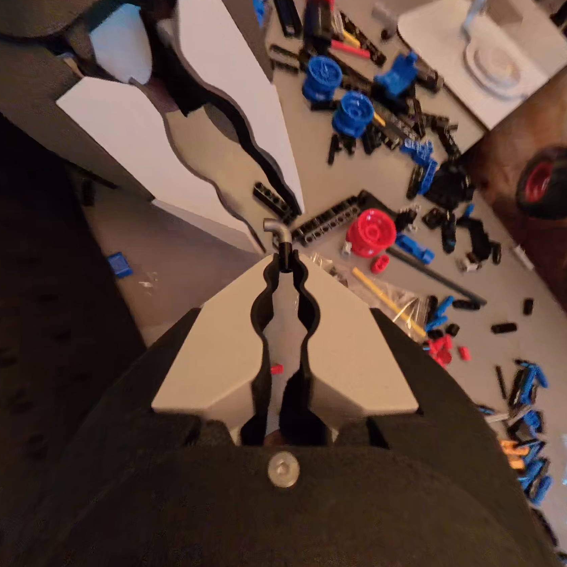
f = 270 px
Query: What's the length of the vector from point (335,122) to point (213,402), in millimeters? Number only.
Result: 246
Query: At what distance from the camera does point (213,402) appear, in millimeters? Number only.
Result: 65
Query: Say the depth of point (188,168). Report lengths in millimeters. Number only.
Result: 119
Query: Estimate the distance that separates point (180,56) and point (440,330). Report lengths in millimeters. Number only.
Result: 217
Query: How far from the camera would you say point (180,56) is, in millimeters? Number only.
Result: 101
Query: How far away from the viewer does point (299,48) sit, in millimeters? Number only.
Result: 255
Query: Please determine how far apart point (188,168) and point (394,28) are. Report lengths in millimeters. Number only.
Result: 332
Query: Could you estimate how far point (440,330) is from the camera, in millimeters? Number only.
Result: 198
